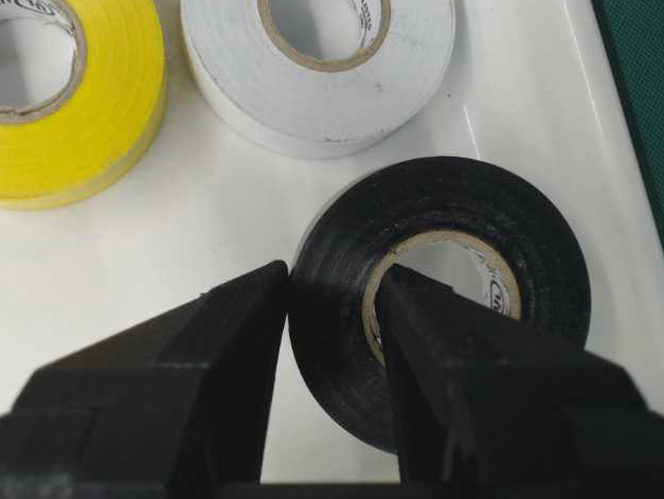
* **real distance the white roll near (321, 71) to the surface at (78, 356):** 5 inches
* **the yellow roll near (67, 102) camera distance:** 7 inches
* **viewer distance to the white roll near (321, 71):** 7 inches
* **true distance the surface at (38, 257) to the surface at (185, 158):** 2 inches
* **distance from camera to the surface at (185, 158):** 8 inches
